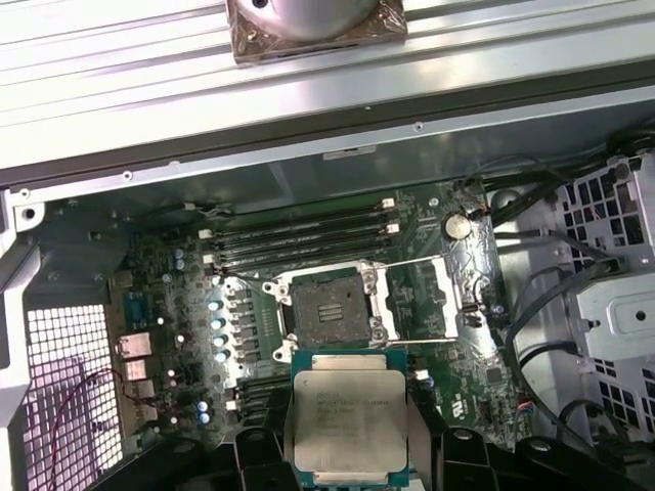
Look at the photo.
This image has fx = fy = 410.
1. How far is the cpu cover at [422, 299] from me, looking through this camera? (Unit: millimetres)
329
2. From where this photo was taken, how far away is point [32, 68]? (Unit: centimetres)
36.6
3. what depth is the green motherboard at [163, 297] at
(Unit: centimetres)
33.3
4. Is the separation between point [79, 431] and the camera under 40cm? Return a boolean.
true
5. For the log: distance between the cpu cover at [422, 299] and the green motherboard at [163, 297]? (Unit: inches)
8.3
